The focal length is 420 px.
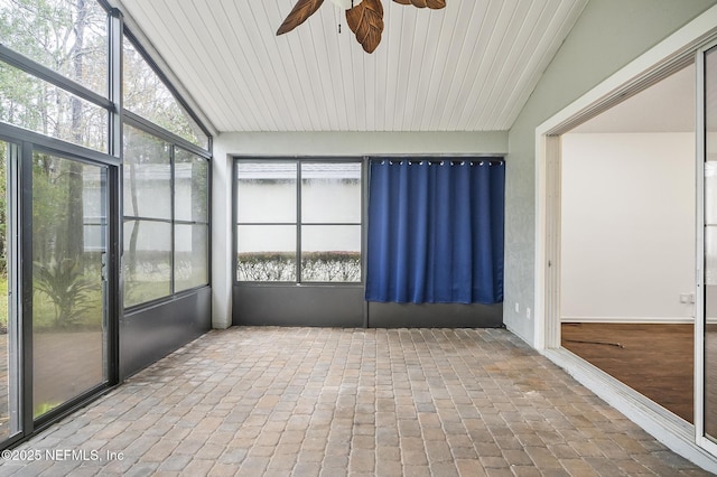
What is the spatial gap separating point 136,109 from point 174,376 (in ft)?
7.84

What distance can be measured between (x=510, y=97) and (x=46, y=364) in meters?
4.75

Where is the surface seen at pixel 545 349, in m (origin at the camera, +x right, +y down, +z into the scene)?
(1.87, 1.12, 4.17)

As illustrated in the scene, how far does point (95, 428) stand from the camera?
2.62 meters

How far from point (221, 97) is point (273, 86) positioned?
0.65 metres

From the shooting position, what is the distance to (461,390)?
3.26 metres

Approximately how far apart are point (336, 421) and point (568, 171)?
15.6ft

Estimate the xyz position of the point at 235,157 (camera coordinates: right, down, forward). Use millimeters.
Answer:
(-1643, -1088, 5559)

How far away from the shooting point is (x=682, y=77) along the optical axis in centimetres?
371

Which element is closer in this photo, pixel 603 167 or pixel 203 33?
pixel 203 33

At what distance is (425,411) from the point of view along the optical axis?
287 centimetres

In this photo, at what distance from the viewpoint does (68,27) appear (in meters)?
2.94

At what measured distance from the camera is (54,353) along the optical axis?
2.74m

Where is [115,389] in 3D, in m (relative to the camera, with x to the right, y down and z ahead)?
(-1.92, 1.19, 3.29)

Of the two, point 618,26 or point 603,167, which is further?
point 603,167

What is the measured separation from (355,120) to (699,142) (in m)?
3.49

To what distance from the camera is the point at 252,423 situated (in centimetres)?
268

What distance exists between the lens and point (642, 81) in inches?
109

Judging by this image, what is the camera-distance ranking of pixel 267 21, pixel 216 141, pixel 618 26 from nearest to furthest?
pixel 618 26
pixel 267 21
pixel 216 141

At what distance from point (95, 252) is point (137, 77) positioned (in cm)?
167

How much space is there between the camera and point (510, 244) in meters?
5.14

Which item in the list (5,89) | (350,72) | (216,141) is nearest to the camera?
(5,89)

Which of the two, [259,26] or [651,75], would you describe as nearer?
[651,75]
